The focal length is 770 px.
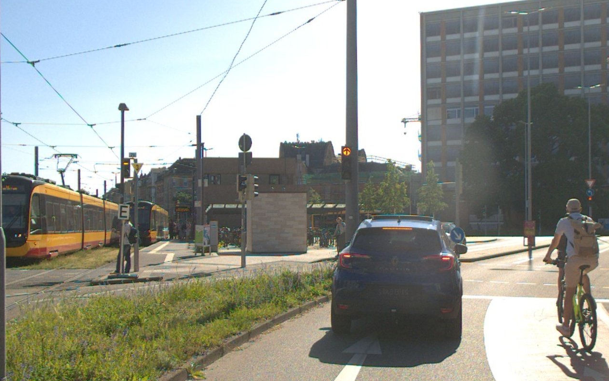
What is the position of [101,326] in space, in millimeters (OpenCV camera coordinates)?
(-2523, 1605, 9633)

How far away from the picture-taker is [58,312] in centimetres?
961

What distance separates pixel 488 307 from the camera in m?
13.9

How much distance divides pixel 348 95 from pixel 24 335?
13.2 metres

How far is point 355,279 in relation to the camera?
10174mm

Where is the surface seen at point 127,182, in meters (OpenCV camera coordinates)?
(-5.69, -0.25, 25.17)

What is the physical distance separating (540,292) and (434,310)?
8.05 meters

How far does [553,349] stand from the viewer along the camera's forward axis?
31.0 ft

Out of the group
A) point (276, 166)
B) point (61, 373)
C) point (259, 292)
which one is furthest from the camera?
point (276, 166)

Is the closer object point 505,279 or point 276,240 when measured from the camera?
point 505,279

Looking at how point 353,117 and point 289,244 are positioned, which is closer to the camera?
point 353,117

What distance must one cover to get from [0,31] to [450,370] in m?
5.27

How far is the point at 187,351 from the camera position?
8133 mm

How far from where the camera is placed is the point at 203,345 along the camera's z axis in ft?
27.8

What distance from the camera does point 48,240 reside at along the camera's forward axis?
107 feet

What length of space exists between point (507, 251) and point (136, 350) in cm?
2823

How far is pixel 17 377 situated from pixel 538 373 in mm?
5074

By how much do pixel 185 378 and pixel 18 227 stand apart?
2531 centimetres

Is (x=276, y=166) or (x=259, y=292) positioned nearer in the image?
(x=259, y=292)

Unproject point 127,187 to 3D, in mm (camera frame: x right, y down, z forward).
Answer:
(-5699, -89, 25152)

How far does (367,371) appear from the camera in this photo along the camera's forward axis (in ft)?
26.2

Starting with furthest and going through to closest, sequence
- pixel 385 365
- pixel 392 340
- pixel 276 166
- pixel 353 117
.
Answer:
pixel 276 166
pixel 353 117
pixel 392 340
pixel 385 365

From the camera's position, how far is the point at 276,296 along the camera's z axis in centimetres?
1290
